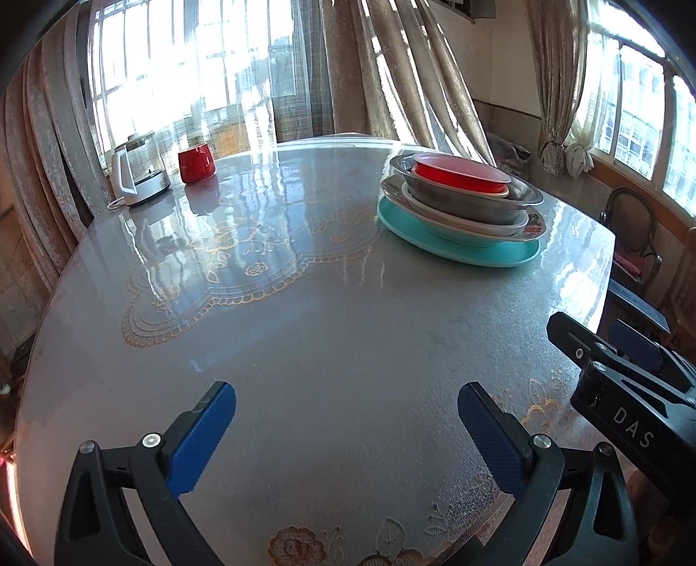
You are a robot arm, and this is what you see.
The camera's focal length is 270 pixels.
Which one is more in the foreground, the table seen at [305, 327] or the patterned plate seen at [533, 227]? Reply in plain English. In this photo, of the table seen at [305, 327] and the patterned plate seen at [533, 227], the one closer to the camera is the table.
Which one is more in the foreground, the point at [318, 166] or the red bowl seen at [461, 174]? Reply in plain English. In this photo, of the point at [318, 166] and the red bowl seen at [461, 174], the one closer to the camera is the red bowl seen at [461, 174].
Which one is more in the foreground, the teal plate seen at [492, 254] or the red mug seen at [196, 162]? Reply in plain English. In this photo, of the teal plate seen at [492, 254] and the red mug seen at [196, 162], the one closer to the camera is the teal plate.
